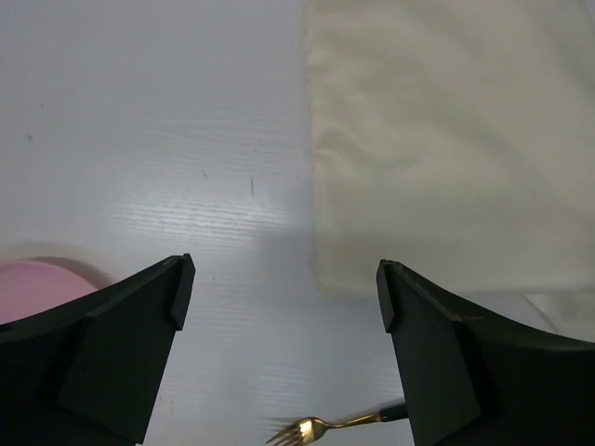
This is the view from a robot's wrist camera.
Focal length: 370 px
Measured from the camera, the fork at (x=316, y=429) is 345 mm away.
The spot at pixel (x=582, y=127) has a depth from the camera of 333 mm.
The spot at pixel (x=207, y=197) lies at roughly 342 mm from the camera.
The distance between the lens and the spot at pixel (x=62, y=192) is 343 mm.
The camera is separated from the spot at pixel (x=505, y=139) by 334 mm.
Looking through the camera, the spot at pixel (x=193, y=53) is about 339 mm away.
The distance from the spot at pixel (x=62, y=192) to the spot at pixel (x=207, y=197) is 139 mm.
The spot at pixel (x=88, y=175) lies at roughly 343 mm from the camera.
